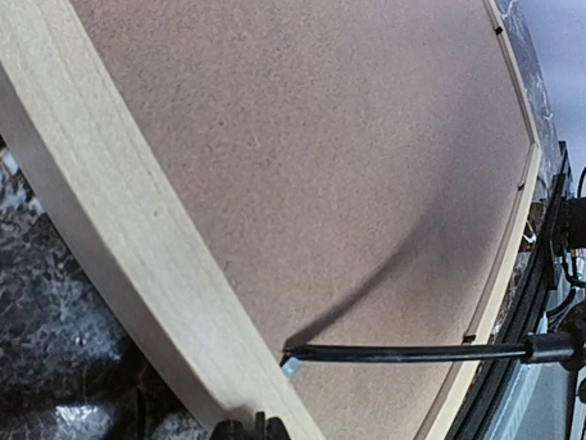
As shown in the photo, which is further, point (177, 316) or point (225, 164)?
point (225, 164)

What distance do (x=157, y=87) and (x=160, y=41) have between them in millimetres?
12

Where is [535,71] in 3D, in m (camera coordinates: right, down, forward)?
(0.325, -0.189, 0.500)

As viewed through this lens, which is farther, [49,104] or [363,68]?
[363,68]

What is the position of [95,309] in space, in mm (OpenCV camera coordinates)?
(-46, 22, 94)

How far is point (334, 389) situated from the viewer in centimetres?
12.6

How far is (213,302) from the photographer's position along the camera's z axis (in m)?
0.088

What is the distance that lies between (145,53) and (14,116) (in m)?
0.034

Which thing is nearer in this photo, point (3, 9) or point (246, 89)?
point (3, 9)

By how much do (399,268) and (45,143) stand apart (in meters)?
0.124

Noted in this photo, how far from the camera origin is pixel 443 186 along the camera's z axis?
0.615 feet

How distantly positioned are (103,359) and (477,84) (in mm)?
240

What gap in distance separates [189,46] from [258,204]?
4.3cm

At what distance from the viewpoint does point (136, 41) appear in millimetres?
88

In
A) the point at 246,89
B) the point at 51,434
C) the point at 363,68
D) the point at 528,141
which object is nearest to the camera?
the point at 51,434

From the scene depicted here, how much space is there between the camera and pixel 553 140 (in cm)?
53.3

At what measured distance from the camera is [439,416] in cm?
16.8

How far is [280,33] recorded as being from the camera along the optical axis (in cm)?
12.0

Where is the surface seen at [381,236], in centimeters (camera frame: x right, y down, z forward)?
(3.0, 0.6, 14.9)

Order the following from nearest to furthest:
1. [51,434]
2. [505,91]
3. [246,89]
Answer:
[51,434] → [246,89] → [505,91]

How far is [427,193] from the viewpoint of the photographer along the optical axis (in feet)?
0.576

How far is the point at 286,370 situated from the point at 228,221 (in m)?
0.042

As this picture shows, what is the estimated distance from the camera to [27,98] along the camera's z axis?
64 millimetres
